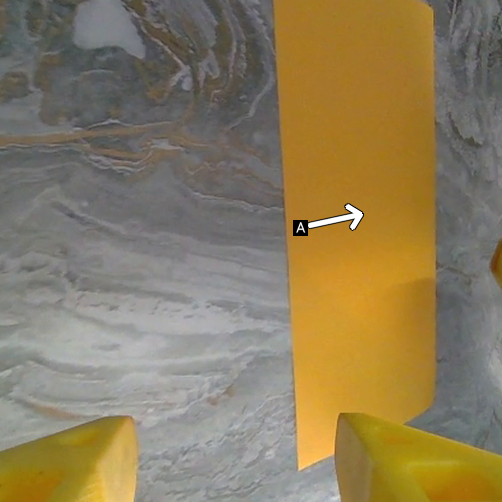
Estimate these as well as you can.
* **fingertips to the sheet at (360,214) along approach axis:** 13.2 cm.
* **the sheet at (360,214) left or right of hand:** Right.
